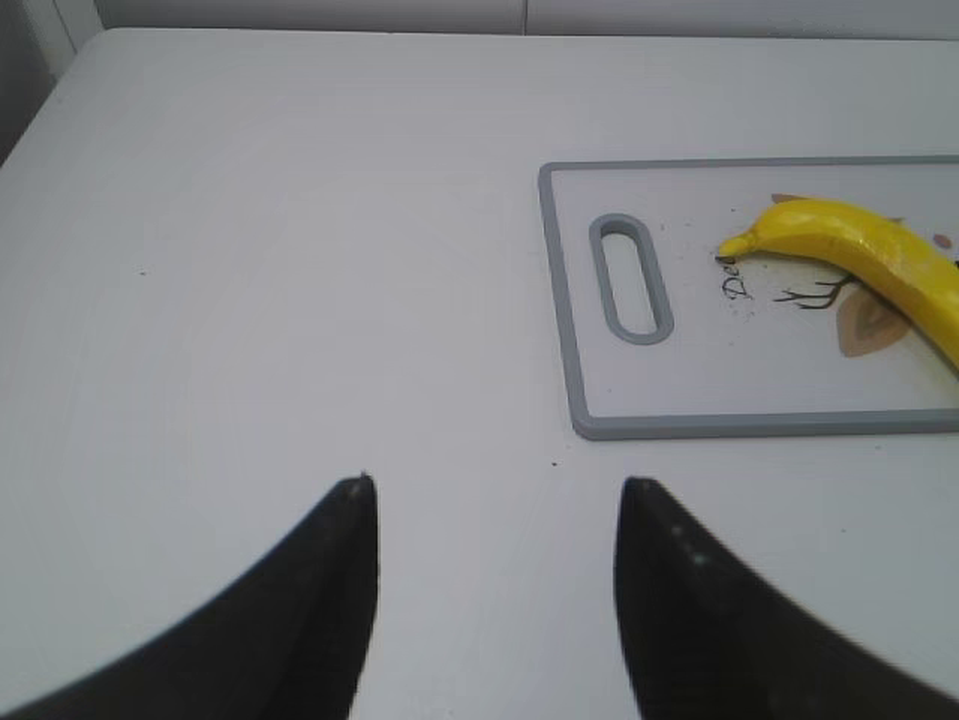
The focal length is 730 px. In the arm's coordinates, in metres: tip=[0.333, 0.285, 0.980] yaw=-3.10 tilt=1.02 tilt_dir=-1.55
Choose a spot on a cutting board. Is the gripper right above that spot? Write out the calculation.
Cutting board: at (577, 345)
Spot straight below the gripper: below the picture
Error right in the picture ≈ 0.060 m
Error up in the picture ≈ 0.211 m
Picture right, in the arm's axes = (cos(yaw), sin(yaw)) = (cos(-3.10), sin(-3.10)) = (-0.999, -0.042)
Picture up, in the arm's axes = (-sin(yaw), cos(yaw)) = (0.042, -0.999)
Move = error right × picture right + error up × picture up = 0.060 × (-0.999, -0.042) + 0.211 × (0.042, -0.999) = (-0.051, -0.213) m
Goal = tip + move = (0.333, 0.285) + (-0.051, -0.213) = (0.282, 0.072) m
Length of the move = √((-0.051)² + (-0.213)²) = 0.219 m
Lined up (within 0.02 m)? 0.219 ≥ 0.02, so no
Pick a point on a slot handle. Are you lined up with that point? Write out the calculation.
Slot handle: at (630, 276)
Spot straight below the gripper: below the picture
Error right in the picture ≈ 0.097 m
Error up in the picture ≈ 0.270 m
Picture right, in the arm's axes = (cos(yaw), sin(yaw)) = (cos(-3.10), sin(-3.10)) = (-0.999, -0.042)
Picture up, in the arm's axes = (-sin(yaw), cos(yaw)) = (0.042, -0.999)
Move = error right × picture right + error up × picture up = 0.097 × (-0.999, -0.042) + 0.270 × (0.042, -0.999) = (-0.086, -0.274) m
Goal = tip + move = (0.333, 0.285) + (-0.086, -0.274) = (0.247, 0.011) m
Length of the move = √((-0.086)² + (-0.274)²) = 0.287 m
Lined up (within 0.02 m)? 0.287 ≥ 0.02, so no
